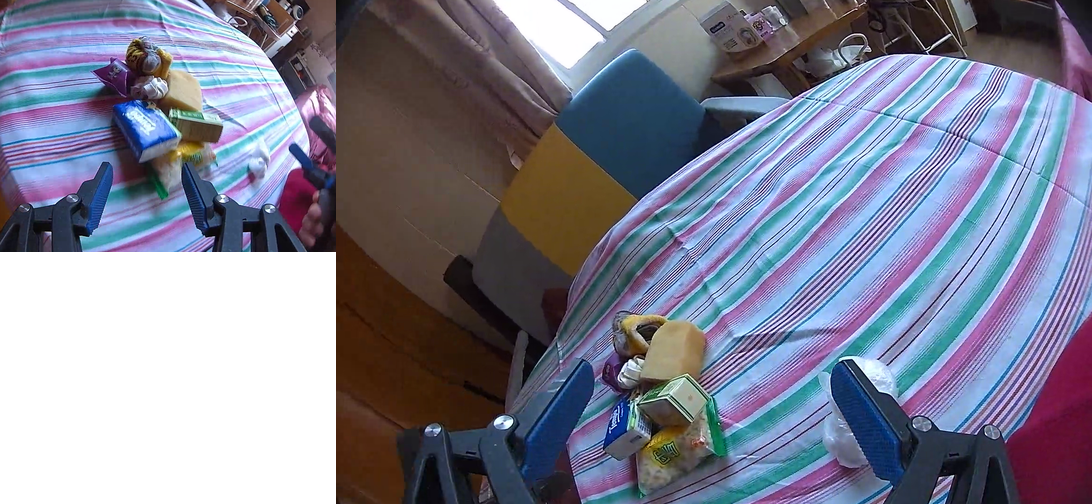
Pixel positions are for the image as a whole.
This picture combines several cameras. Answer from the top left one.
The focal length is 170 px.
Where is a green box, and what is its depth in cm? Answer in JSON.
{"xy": [196, 125], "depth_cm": 20.1}
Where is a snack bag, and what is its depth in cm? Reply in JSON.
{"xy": [173, 165], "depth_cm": 18.6}
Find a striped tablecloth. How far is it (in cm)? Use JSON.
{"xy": [54, 44], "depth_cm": 22.8}
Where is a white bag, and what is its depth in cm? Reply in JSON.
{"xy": [259, 157], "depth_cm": 24.2}
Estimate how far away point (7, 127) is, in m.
0.155
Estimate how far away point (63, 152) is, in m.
0.172
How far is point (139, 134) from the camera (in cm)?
17.2
